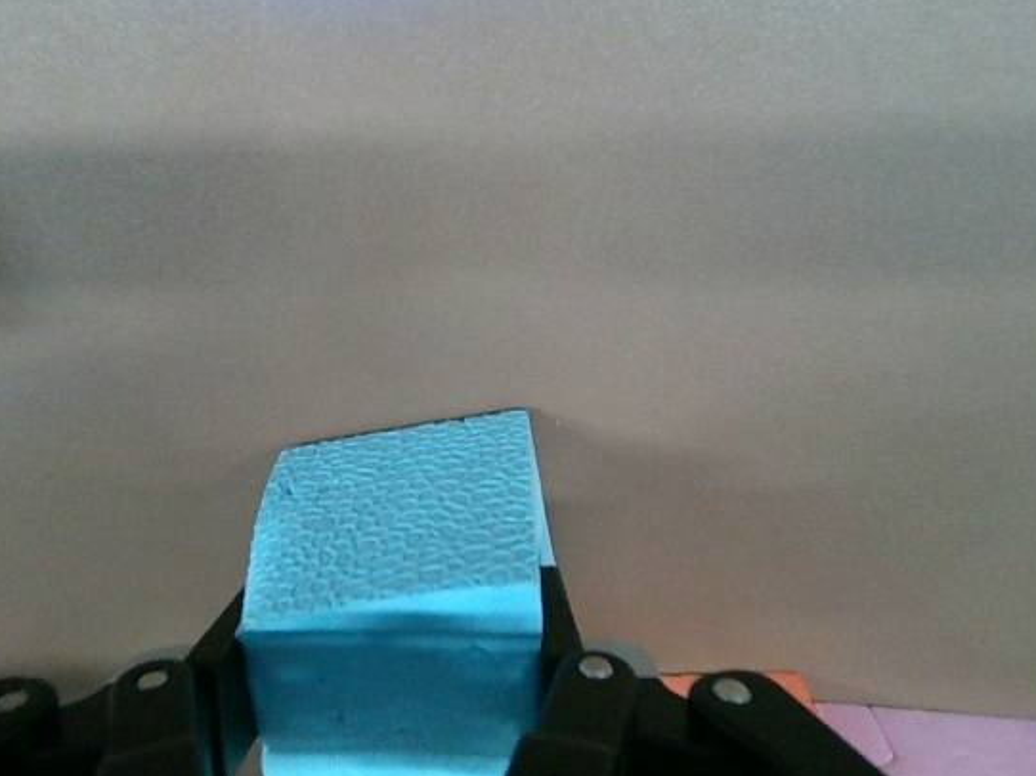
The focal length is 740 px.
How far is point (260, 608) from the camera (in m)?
0.123
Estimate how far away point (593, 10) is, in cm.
14.3
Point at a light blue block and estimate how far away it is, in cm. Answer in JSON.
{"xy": [392, 633], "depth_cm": 12.1}
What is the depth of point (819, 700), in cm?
20.0
